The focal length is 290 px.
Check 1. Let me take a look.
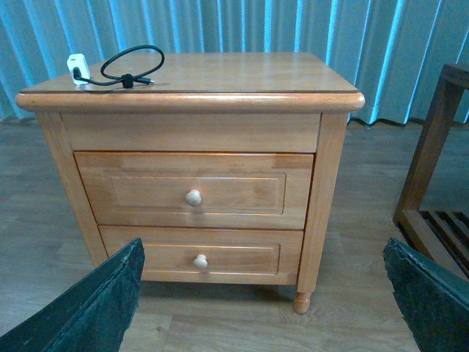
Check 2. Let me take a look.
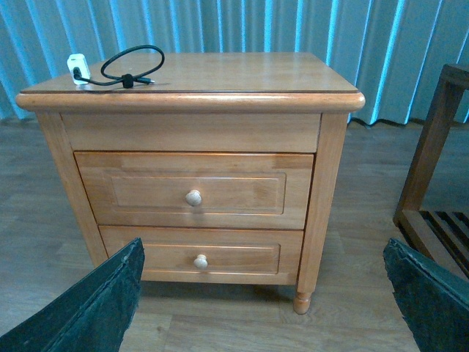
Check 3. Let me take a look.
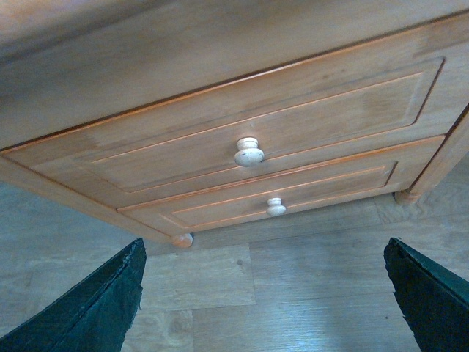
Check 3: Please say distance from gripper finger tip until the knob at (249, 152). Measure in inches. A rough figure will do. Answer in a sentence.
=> I estimate 6 inches.
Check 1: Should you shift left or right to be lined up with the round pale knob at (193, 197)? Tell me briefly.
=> Left, as far as I can tell.
